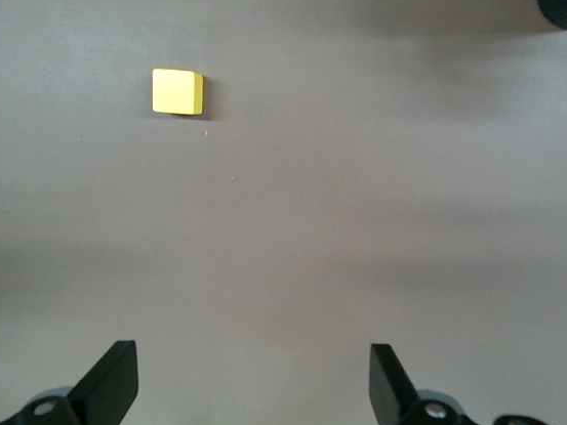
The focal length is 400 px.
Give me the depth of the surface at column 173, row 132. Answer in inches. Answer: Somewhere near 20.7 in.
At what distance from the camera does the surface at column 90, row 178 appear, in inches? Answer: That's 21.3 in.
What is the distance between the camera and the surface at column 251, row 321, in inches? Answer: Approximately 23.3 in.
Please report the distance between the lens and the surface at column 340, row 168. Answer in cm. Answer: The surface at column 340, row 168 sits about 53.3 cm away.
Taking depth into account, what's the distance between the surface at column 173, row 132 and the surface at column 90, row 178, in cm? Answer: ~13.4 cm
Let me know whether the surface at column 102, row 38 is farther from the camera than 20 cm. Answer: Yes.
